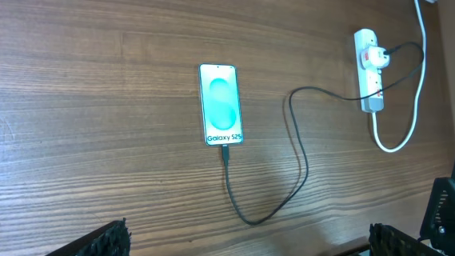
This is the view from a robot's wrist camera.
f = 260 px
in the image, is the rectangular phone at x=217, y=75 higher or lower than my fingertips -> Higher
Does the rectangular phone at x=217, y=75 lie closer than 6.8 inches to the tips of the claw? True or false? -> False
